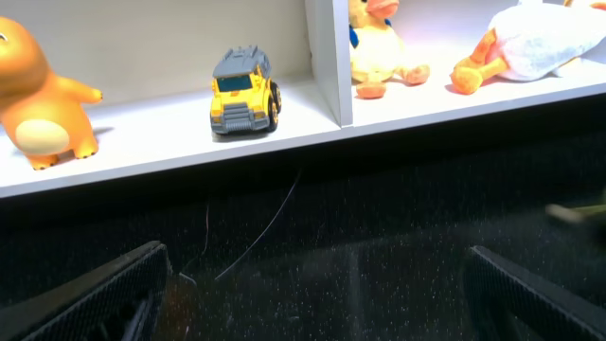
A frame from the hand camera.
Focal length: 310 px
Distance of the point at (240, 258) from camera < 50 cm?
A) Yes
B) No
A)
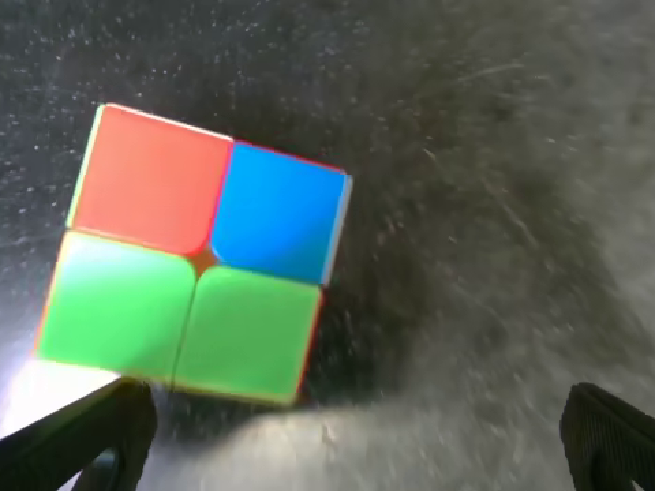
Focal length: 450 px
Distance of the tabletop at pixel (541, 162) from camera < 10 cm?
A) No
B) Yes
A)
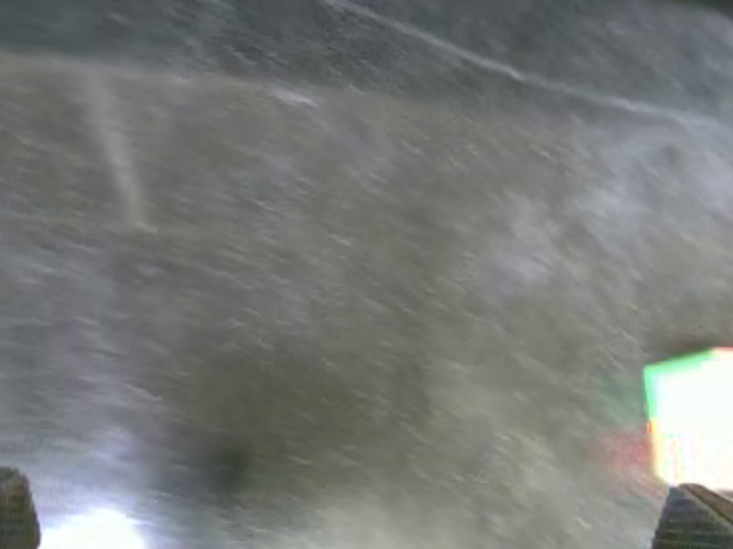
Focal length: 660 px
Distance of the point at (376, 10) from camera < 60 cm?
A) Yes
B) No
A)
